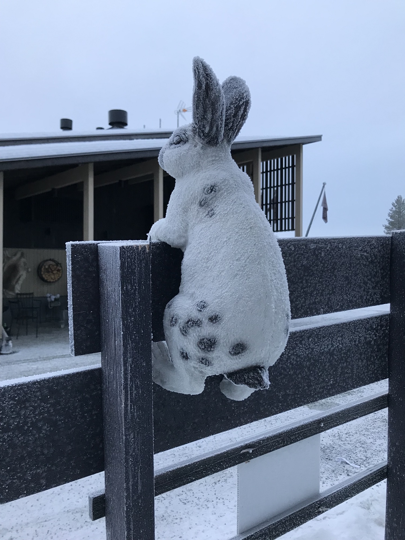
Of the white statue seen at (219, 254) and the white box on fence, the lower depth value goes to the white statue.
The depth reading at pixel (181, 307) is 39.4 inches.
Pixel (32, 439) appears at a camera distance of 38.5 inches.
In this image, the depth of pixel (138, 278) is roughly 37.6 inches.
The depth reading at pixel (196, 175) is 41.8 inches.
